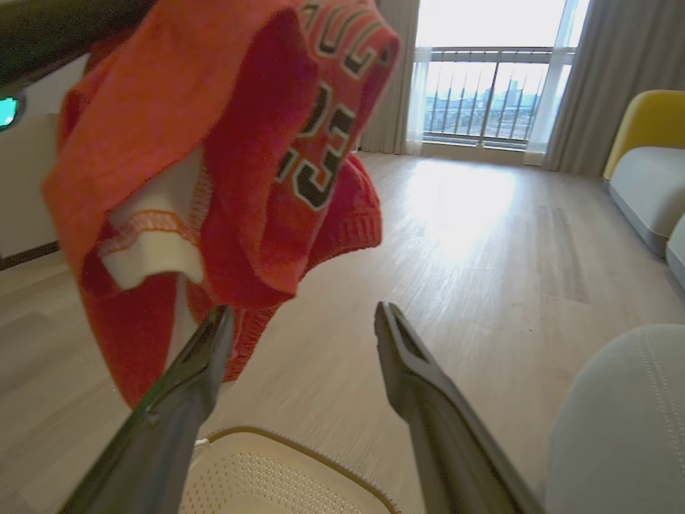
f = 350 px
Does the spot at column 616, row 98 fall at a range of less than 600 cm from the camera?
Yes
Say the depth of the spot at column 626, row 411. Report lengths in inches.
About 15.5 in
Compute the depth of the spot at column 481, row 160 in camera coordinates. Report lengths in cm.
About 337.8 cm
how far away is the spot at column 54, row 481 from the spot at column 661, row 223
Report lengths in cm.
About 203.7 cm
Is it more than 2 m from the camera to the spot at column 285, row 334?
No
